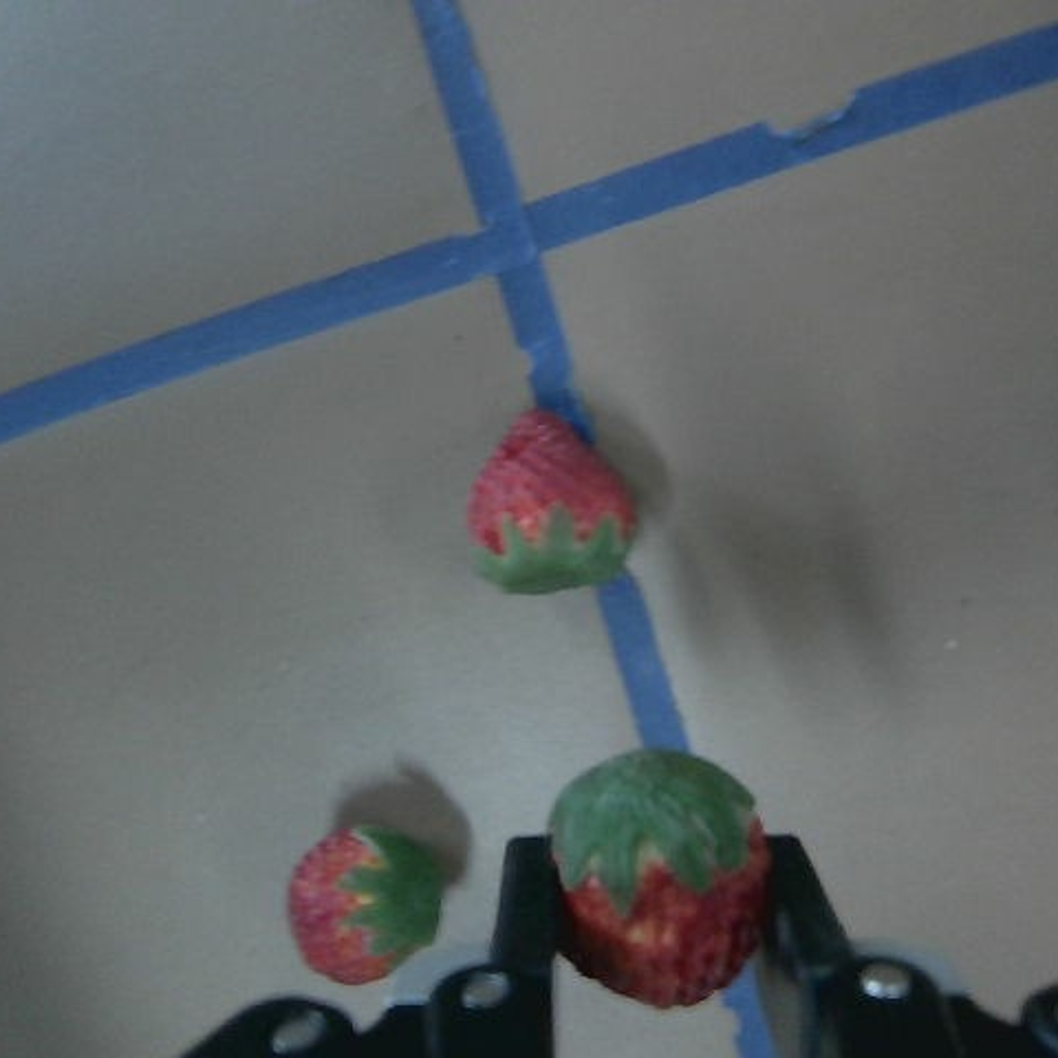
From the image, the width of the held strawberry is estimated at 2.9 cm.
